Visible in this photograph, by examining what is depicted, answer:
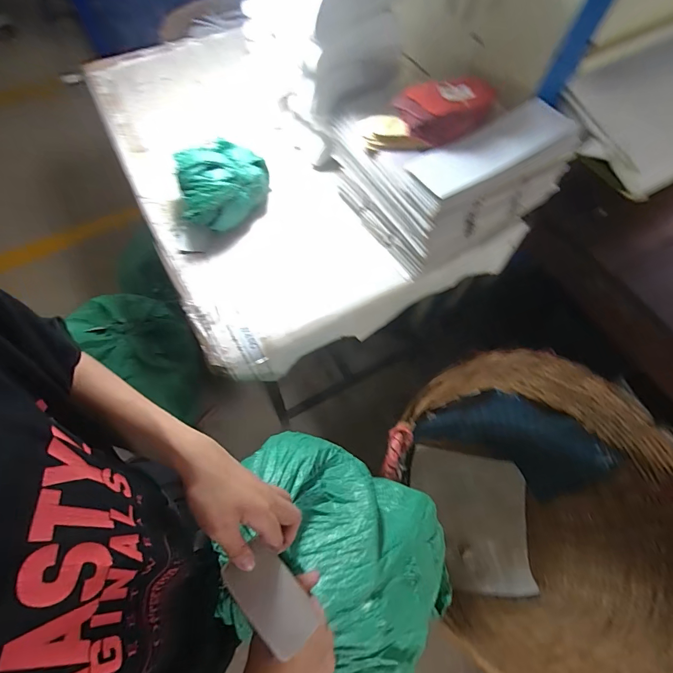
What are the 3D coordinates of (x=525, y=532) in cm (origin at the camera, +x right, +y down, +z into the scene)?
(65.0, 67.3, 131.2)

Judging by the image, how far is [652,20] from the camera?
811 mm

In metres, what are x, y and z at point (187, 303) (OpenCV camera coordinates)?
(-0.289, -0.064, 0.743)

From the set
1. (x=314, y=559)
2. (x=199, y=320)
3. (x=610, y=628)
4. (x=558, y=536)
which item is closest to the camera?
(x=314, y=559)

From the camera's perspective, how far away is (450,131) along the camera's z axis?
2.168 feet

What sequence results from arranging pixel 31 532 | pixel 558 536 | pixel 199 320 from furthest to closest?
pixel 558 536, pixel 199 320, pixel 31 532

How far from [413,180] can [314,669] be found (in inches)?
26.44

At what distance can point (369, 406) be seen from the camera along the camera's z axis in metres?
1.495

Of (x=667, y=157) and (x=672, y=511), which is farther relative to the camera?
(x=672, y=511)

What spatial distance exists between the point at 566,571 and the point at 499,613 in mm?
265

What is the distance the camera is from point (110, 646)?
26.3 cm

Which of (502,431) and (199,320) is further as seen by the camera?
(502,431)

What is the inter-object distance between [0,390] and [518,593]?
146.5cm

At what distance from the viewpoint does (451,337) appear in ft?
4.741

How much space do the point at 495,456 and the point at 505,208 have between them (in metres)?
0.989

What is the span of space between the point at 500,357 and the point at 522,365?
0.118 metres

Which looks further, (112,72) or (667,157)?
(112,72)

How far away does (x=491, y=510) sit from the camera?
4.575 ft

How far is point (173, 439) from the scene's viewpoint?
14.79 inches

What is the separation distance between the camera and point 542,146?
65.4cm

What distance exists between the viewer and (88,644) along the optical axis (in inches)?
9.55

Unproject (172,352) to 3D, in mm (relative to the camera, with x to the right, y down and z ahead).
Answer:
(-546, 52, 1268)

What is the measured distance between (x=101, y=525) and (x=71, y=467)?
0.152ft
